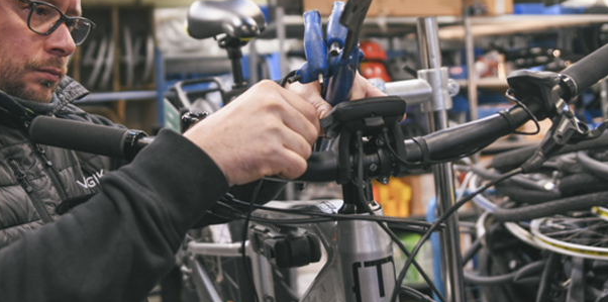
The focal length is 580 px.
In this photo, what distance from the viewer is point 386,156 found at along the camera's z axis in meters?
0.70

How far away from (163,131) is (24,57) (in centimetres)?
51

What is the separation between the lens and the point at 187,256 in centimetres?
194

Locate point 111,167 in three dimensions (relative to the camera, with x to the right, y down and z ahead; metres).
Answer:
(-0.42, 0.04, 1.23)

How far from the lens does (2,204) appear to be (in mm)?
787

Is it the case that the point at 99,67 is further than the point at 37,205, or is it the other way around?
the point at 99,67

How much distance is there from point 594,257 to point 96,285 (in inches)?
40.7

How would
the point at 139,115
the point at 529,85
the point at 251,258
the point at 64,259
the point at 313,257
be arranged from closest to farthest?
the point at 64,259, the point at 529,85, the point at 313,257, the point at 251,258, the point at 139,115

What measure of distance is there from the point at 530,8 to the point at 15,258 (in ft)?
14.4

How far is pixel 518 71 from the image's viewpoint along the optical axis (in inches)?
29.7

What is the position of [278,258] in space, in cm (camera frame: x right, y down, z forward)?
(-4, 17, 93)

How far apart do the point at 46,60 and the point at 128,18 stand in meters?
4.59

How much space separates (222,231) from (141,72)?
349cm

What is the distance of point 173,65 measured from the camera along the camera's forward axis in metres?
4.53

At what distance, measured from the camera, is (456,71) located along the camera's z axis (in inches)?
158

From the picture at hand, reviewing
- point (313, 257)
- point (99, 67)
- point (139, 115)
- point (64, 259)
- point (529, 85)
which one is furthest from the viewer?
point (139, 115)

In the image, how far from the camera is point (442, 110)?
119 cm

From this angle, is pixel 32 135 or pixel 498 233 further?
pixel 498 233

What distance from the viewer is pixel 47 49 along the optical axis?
970 millimetres

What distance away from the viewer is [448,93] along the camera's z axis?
3.90ft

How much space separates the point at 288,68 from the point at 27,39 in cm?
249

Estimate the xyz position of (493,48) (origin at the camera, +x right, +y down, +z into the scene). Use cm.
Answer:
(138, -75, 439)

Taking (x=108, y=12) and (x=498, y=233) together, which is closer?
(x=498, y=233)
